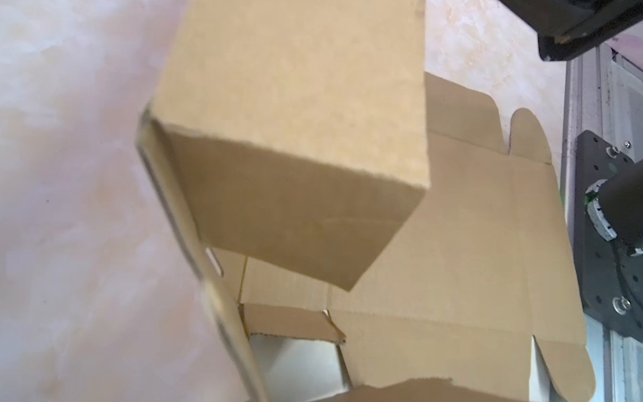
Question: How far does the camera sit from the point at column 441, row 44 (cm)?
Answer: 36.2 cm

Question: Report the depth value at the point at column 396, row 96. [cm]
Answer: 7.3 cm

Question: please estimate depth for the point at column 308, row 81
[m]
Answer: 0.071 m

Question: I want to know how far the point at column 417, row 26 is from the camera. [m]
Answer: 0.084 m

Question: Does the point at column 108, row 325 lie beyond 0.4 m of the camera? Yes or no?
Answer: no

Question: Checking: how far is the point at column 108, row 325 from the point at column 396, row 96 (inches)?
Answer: 6.8 in

